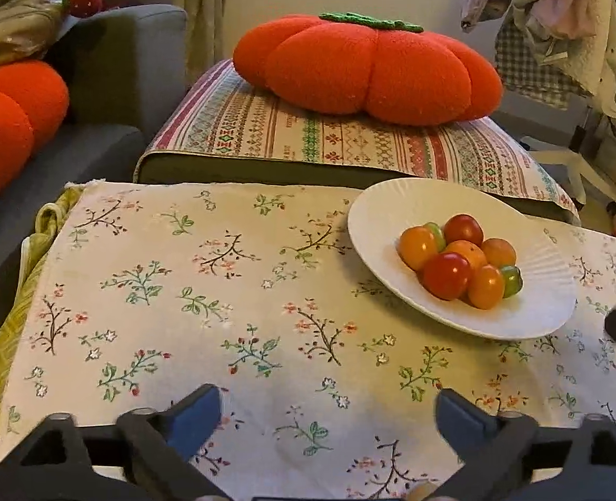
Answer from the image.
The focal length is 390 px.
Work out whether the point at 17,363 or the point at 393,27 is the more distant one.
The point at 393,27.
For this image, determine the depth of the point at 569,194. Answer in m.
1.266 meters.
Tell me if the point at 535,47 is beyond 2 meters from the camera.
No.
